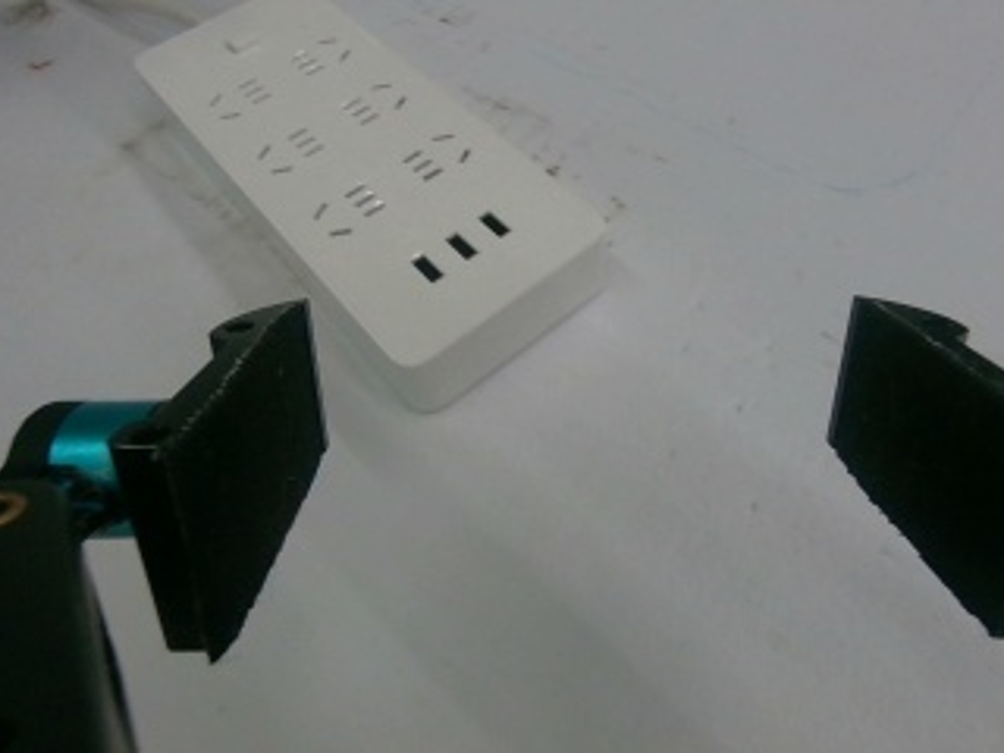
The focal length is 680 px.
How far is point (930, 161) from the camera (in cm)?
26.5
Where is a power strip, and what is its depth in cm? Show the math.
Position in the image: (371, 180)
Edges: (278, 245), (460, 102)
Size in the image = sqrt((460 - 278)^2 + (245 - 102)^2) = 231 px
Actual size ≈ 8.7 cm
Distance from the camera = focal length * actual size / size in the image = 680 * 8.7 / 231 = 25.6 cm
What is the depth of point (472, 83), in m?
0.311
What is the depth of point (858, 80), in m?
0.291
